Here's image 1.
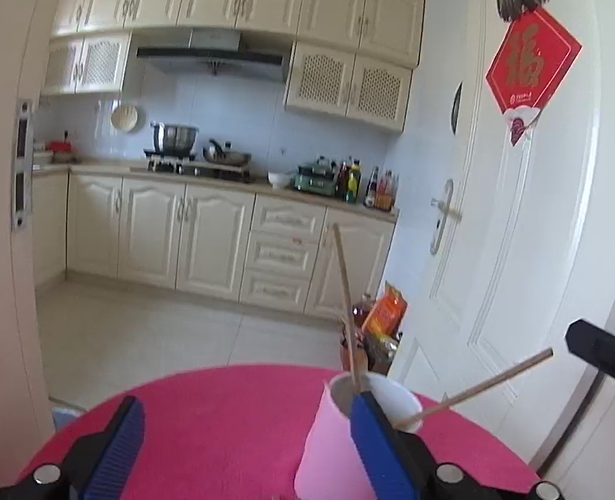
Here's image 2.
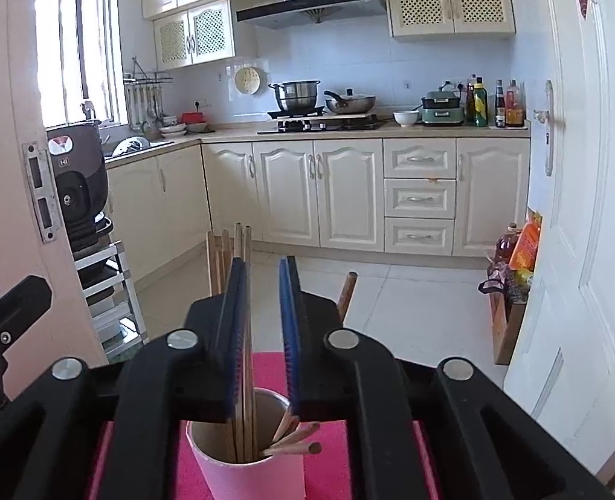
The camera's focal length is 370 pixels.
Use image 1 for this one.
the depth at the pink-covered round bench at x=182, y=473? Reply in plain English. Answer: Its depth is about 0.26 m.
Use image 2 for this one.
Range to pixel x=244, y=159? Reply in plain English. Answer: Close to 2.28 m.
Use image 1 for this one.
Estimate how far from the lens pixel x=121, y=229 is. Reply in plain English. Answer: Around 2.05 m.
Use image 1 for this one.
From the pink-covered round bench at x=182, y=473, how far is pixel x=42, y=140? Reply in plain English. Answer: Estimated: 2.86 m.
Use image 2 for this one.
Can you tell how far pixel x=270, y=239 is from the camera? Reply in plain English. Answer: Roughly 2.48 m from the viewpoint.
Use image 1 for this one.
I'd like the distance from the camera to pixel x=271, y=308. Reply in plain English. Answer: Maybe 2.23 m.
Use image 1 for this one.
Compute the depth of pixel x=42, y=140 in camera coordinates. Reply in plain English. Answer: It's roughly 2.16 m from the lens.
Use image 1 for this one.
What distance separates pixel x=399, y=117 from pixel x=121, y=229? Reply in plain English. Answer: About 1.88 m, straight-line.
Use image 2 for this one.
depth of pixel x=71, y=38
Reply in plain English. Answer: That's 1.85 m.
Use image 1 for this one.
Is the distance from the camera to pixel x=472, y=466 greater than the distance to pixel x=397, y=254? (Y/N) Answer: N
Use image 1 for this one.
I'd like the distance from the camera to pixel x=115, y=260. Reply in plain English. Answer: It's roughly 2.11 m from the lens.
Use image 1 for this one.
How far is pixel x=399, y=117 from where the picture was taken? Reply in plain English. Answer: Maybe 2.19 m.
